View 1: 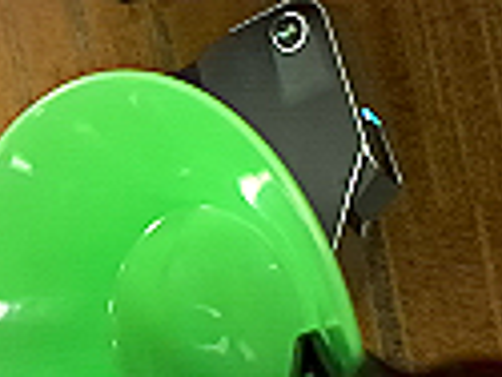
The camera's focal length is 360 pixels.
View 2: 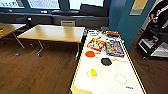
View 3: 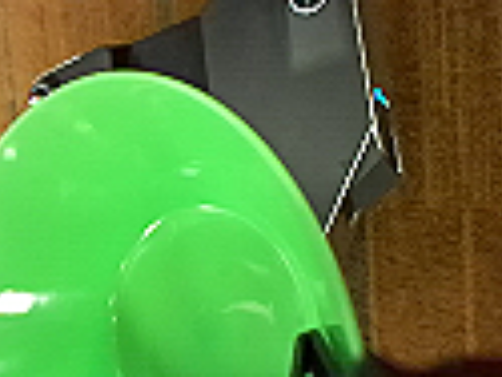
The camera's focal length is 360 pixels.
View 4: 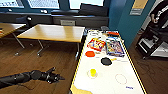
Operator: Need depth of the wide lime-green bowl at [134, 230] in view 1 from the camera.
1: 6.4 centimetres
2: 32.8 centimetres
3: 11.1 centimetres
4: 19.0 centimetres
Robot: 4
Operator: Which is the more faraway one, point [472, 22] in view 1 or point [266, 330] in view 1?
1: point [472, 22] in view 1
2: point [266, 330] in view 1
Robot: 1
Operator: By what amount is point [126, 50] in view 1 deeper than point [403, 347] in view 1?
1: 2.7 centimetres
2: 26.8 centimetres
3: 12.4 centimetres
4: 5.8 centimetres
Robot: 2
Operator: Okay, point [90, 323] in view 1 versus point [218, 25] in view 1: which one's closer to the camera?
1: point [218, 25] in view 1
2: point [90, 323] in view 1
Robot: 2
